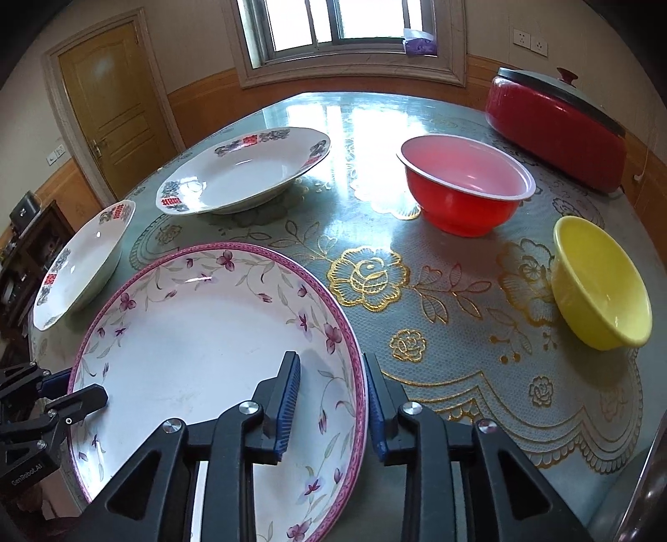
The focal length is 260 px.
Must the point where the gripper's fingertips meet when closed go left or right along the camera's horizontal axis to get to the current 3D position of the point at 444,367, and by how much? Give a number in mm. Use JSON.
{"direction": "right", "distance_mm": 64}

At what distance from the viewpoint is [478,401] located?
11.2 cm

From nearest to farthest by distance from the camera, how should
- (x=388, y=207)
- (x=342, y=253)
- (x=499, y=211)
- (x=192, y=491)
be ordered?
1. (x=192, y=491)
2. (x=499, y=211)
3. (x=342, y=253)
4. (x=388, y=207)

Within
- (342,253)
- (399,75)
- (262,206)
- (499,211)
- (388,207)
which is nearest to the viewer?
(499,211)

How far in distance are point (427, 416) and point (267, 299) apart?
11.3 centimetres

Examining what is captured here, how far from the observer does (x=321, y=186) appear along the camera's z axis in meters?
0.251

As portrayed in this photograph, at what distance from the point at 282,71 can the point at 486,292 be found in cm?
170.6

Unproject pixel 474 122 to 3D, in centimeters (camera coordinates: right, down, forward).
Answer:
(30.8, -35.5, 38.8)

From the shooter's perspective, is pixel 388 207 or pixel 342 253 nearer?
pixel 342 253

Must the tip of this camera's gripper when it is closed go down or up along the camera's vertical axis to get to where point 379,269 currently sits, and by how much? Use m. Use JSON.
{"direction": "up", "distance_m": 0.051}

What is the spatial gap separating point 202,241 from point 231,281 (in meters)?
0.088

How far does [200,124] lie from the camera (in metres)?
1.719

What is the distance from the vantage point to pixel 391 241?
0.190 meters

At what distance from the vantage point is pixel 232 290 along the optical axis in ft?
0.538

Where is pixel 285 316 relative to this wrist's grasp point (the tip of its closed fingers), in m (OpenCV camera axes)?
(-0.025, -0.022, 0.017)

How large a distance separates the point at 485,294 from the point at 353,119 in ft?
1.342

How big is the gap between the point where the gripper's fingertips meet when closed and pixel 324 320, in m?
0.022

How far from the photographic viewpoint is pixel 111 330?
5.95 inches

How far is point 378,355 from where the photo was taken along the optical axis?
138mm

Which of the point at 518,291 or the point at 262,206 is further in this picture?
the point at 262,206

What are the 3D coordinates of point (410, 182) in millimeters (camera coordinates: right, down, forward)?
(62, -81, 173)

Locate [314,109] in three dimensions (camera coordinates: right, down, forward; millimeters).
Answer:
(-32, -422, 486)

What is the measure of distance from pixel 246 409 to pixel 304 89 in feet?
5.433

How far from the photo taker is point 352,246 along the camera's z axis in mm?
191

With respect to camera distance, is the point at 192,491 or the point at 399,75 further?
the point at 399,75

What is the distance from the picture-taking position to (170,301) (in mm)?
168

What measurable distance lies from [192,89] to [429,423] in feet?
8.190
